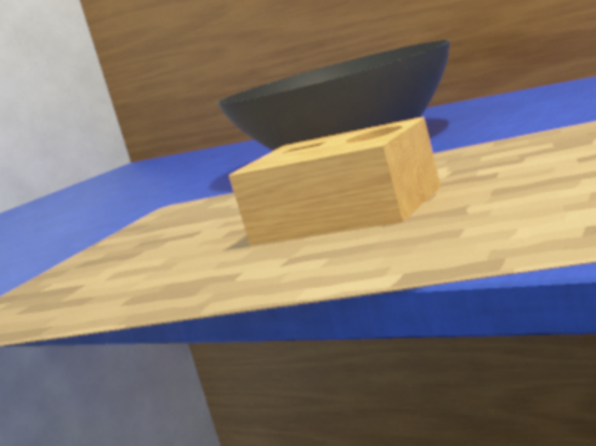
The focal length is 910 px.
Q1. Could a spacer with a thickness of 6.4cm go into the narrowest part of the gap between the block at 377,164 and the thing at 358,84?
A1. Yes.

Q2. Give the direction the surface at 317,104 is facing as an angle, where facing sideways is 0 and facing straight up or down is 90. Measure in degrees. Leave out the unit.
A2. 28

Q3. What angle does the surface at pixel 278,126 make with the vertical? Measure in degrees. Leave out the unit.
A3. 35

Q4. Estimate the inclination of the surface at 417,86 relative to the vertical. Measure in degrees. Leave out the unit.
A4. 35

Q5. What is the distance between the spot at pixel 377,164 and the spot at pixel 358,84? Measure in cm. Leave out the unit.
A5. 25.6

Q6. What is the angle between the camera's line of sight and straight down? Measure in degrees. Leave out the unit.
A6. 78

